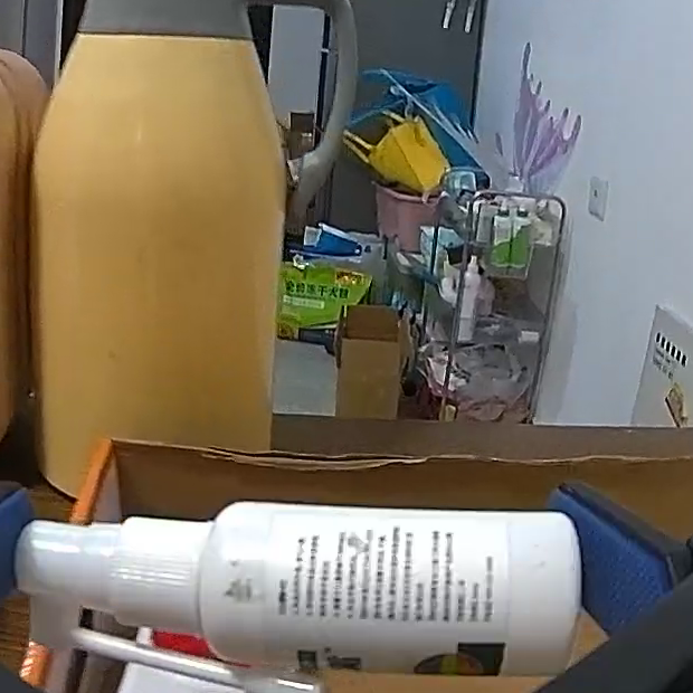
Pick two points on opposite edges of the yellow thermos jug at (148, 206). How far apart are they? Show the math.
Actual span ≈ 13.2 cm
Endpoints: (33, 190), (282, 225)
Apparent span = √((282 − 33)² + (225 − 190)²) = 251 px
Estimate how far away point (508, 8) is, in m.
2.564
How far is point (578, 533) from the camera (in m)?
0.128
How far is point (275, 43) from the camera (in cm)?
455.9
